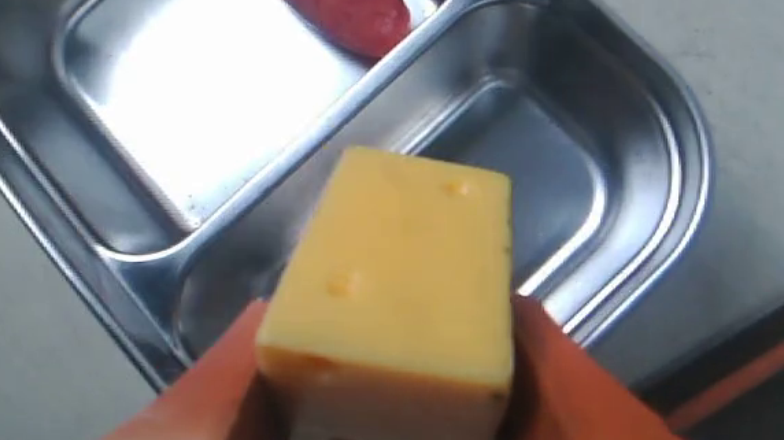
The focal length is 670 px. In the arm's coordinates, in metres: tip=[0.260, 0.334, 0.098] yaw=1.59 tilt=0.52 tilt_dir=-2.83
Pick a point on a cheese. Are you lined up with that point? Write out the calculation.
Cheese: at (400, 262)
Spot straight below the gripper: (395, 344)
Offset right in the image: about 0.004 m
Offset up in the image: about 0.014 m
Image right, in the arm's axes = (cos(yaw), sin(yaw)) = (cos(1.59), sin(1.59)) = (-0.019, 1.000)
Image up, in the arm's axes = (-sin(yaw), cos(yaw)) = (-1.000, -0.019)
Move = offset right * image right + offset up * image up = 0.004 * (-0.019, 1.000) + 0.014 * (-1.000, -0.019) = (-0.014, 0.004) m
Target = tip + move = (0.260, 0.334) + (-0.014, 0.004) = (0.246, 0.338) m
Distance to move = sqrt((-0.014)^2 + 0.004^2) = 0.015 m
Lined up (within 0.02 m)? 0.015 < 0.02, so yes
